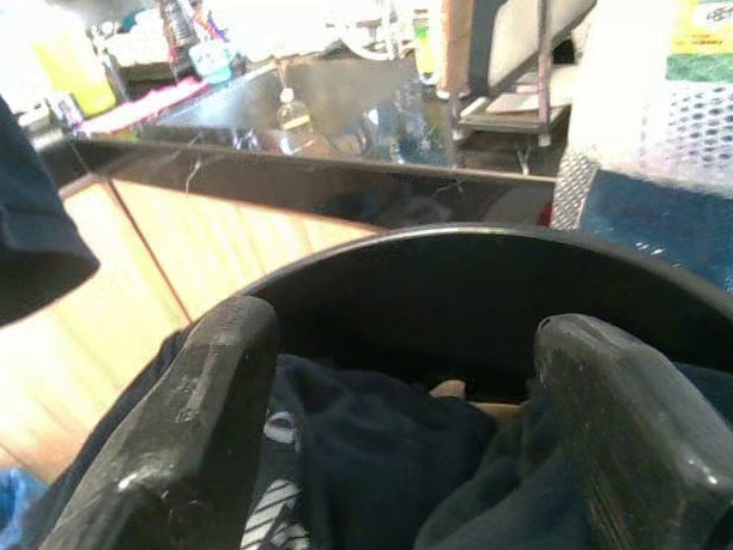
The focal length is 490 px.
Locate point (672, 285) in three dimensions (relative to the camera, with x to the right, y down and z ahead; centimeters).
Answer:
(14.2, 0.5, 22.8)

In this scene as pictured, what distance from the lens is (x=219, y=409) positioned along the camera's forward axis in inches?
2.58

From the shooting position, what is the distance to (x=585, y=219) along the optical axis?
1.383 ft

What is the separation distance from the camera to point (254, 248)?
3.162 ft

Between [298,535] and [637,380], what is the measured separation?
0.13m

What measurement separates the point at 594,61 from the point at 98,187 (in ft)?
3.61

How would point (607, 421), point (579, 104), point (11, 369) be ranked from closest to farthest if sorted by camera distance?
point (607, 421), point (579, 104), point (11, 369)

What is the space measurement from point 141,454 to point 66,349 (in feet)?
4.00

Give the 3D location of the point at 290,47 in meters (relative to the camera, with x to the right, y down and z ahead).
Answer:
(-0.203, -0.607, 1.312)

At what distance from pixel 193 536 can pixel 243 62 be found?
151.0 centimetres

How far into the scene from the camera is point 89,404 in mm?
1155

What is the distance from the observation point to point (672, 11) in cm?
25.3

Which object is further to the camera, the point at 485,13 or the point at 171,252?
the point at 171,252

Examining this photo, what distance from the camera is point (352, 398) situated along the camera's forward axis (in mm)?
261

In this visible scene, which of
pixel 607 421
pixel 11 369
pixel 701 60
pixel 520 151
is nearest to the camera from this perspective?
pixel 607 421

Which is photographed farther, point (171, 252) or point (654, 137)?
point (171, 252)

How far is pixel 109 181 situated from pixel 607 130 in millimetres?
1140

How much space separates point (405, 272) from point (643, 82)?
177 millimetres

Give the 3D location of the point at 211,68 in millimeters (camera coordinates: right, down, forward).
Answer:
(-424, -563, 1343)

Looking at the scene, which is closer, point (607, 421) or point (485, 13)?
point (607, 421)

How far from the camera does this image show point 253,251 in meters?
0.97

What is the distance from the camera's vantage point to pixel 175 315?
1250mm

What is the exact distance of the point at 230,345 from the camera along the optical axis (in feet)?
0.25
